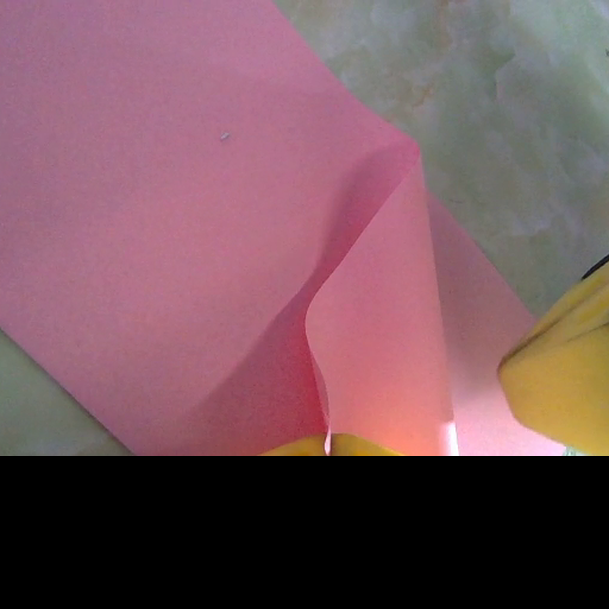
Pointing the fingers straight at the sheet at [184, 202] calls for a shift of 3.1 centimetres left and 4.0 centimetres up.
